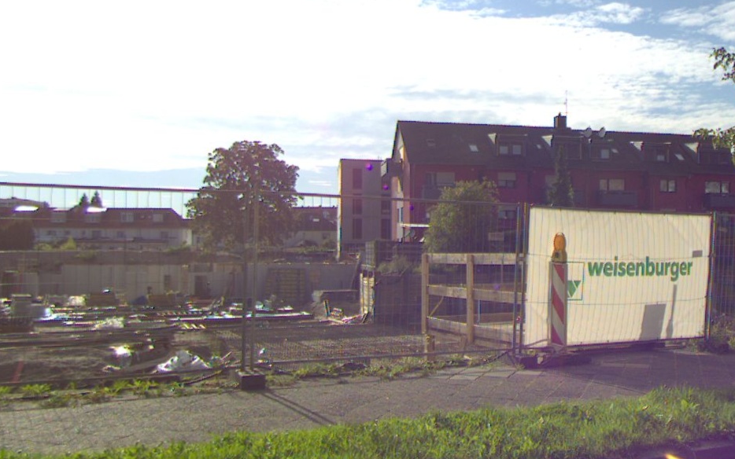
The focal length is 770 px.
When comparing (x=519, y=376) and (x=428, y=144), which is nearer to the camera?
(x=519, y=376)

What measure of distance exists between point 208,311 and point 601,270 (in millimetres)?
44467

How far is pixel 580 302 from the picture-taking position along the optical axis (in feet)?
33.1

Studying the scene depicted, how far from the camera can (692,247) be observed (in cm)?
1088

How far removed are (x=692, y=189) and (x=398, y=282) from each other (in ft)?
130

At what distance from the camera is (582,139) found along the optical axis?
71.8m

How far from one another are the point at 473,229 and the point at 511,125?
27.5 meters

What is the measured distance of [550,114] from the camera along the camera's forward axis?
251 ft

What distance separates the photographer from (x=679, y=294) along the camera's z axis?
10.8m

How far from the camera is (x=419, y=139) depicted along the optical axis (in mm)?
70332

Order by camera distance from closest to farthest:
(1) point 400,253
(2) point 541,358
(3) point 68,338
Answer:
1. (2) point 541,358
2. (3) point 68,338
3. (1) point 400,253

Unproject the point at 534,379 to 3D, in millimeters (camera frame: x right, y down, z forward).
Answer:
(1838, 1571, 8288)

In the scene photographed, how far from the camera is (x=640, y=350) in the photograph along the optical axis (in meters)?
10.3

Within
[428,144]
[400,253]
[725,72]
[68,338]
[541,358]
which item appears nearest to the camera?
[541,358]

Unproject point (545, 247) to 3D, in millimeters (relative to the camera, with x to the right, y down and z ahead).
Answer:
(2327, 220, 9848)

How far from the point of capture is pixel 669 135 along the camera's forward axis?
76898 millimetres

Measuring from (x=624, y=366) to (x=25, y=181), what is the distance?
6.77 m

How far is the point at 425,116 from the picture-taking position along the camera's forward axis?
74.2 metres

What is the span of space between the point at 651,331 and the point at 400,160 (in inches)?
2430

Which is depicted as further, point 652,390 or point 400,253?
point 400,253

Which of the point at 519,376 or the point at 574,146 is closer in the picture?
the point at 519,376

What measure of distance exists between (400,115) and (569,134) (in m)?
15.9

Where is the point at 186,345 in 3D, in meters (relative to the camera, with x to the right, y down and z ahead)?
(-6.66, 4.18, 29.94)
